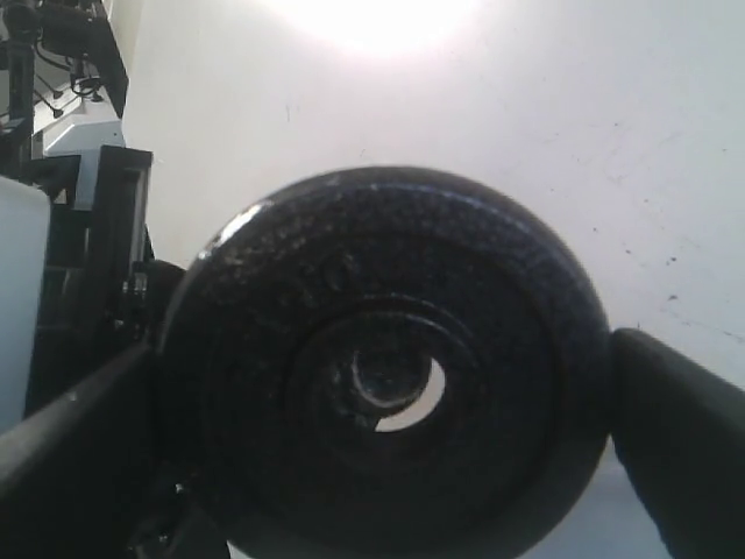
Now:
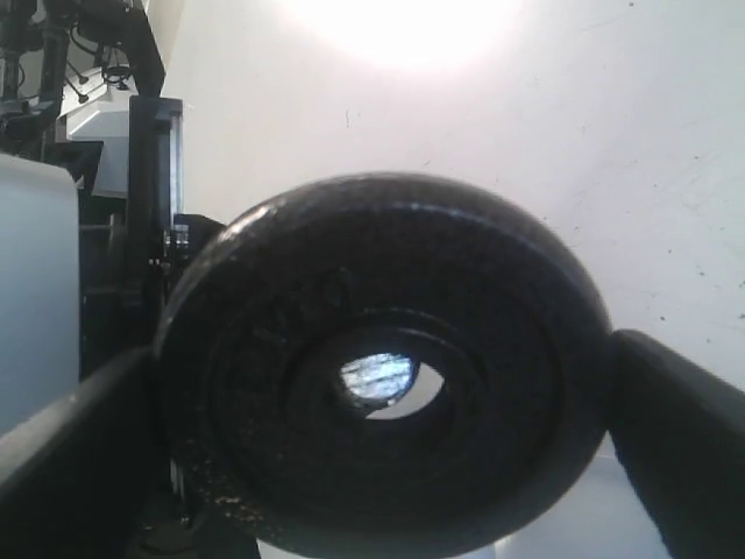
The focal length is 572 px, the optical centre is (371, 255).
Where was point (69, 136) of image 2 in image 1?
[45, 152]
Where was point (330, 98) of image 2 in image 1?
[272, 92]
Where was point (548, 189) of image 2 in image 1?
[477, 171]
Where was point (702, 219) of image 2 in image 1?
[626, 192]
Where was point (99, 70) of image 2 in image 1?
[69, 83]
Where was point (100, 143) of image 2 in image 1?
[77, 157]
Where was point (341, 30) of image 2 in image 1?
[279, 20]
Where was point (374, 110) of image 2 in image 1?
[312, 101]
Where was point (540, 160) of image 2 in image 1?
[467, 140]
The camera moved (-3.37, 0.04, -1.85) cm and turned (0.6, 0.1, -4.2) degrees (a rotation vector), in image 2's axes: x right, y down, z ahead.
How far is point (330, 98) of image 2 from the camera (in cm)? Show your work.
Match in image 1: (272, 92)
Lens distortion: small
Corrected for the turn = (272, 92) rotated by (-0.6, -0.1, 4.2) degrees = (283, 92)
Parallax in x = 283 − 330 = -47 px
Pixels from centre = 283 − 371 = -88 px
Depth = (focal length × move right − pixels from centre × move ahead) / parallax = (572 × (-3.37) − (-88) × (-1.85)) / (-47) = (-1927.64 − 162.8) / (-47) = -2090.44 / (-47) = 44.5 cm
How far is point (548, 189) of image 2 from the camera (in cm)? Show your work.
Match in image 1: (477, 171)
Lens distortion: small
Corrected for the turn = (477, 171) rotated by (-0.6, -0.1, 4.2) degrees = (481, 185)
Parallax in x = 481 − 548 = -67 px
Pixels from centre = 481 − 371 = 110 px
Depth = (focal length × move right − pixels from centre × move ahead) / parallax = (572 × (-3.37) − 110 × (-1.85)) / (-67) = (-1927.64 − (-203.5)) / (-67) = -1724.14 / (-67) = 25.7 cm
